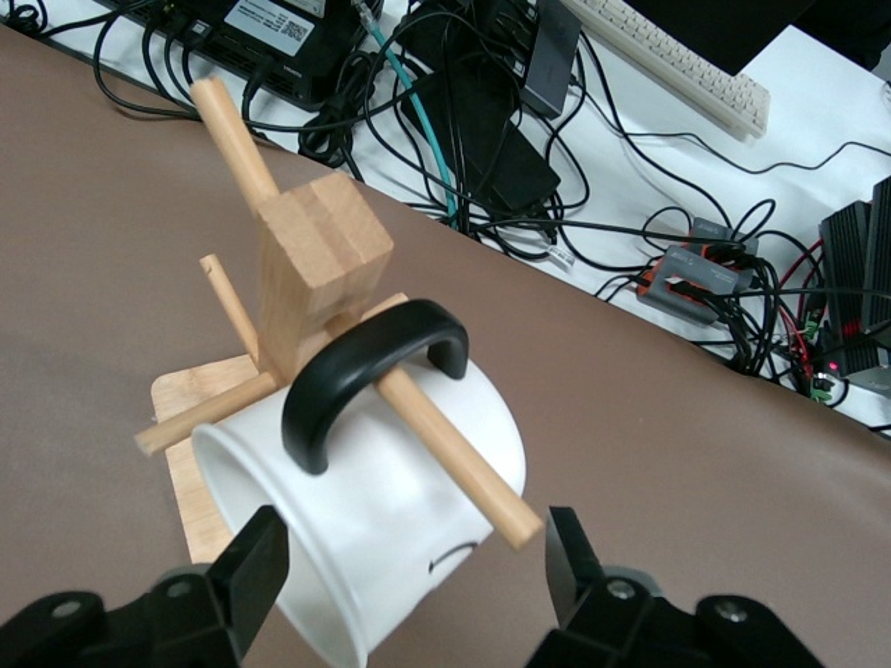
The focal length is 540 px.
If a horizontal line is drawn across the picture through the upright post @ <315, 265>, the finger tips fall below it.
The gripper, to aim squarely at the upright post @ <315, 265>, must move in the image up.
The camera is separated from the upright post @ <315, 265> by 12.6 centimeters.
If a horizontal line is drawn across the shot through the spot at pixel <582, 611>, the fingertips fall above it.
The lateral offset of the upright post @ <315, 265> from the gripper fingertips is 2.1 centimeters to the left.
